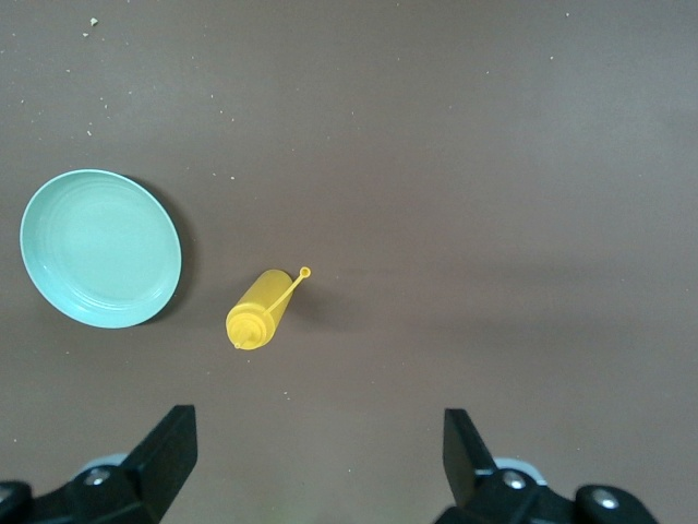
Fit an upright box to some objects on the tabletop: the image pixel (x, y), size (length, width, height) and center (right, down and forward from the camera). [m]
- yellow squeeze bottle: [254, 320]; [0.067, 0.044, 0.158]; [-0.083, 0.033, 0.463] m
- light blue plate: [99, 247]; [0.192, 0.190, 0.022]; [-0.307, -0.015, 0.529] m

